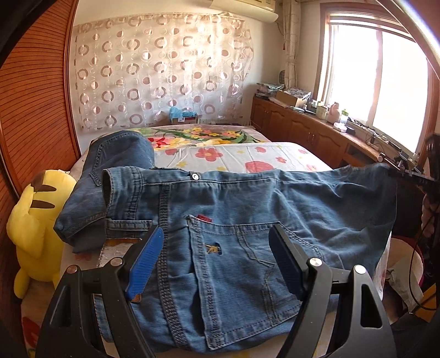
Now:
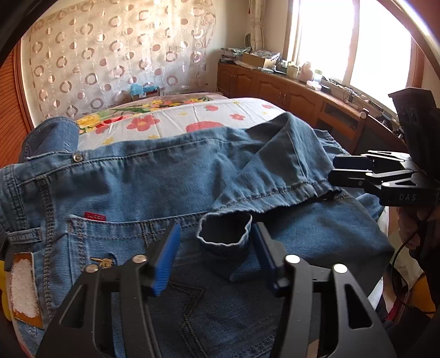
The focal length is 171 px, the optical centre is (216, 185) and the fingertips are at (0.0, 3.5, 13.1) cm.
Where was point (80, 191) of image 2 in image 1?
[190, 200]
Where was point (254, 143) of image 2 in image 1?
[297, 183]
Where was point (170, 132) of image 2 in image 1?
[234, 166]
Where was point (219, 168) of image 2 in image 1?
[278, 198]
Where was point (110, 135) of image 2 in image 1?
[181, 159]
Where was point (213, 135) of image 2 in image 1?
[273, 176]
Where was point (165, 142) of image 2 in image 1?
[247, 176]
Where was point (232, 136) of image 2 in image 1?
[283, 176]
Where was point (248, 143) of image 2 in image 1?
[293, 182]
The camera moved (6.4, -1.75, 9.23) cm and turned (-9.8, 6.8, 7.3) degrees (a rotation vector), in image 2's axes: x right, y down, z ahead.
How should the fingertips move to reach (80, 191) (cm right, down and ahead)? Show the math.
Same point in image 1: (190, 200)
Lens distortion: too large to triangulate
Depth by eye ≈ 11.2 cm
Right of the camera ≈ -11.6 cm
Down from the camera ≈ 0.5 cm
Offset = (right, down, depth) - fingertips = (-11.6, 0.5, 11.2) - (0.0, 3.5, 13.1) = (-11.6, -3.0, -1.9) cm
Between the fingers? no
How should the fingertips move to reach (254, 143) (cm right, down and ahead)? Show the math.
Same point in image 1: (297, 183)
Lens distortion: too large to triangulate
Depth by eye ≈ 20.8 cm
Right of the camera ≈ 4.8 cm
Down from the camera ≈ -5.3 cm
Offset = (right, down, depth) - fingertips = (4.8, -5.3, 20.8) - (0.0, 3.5, 13.1) = (4.8, -8.8, 7.7) cm
Between the fingers? no
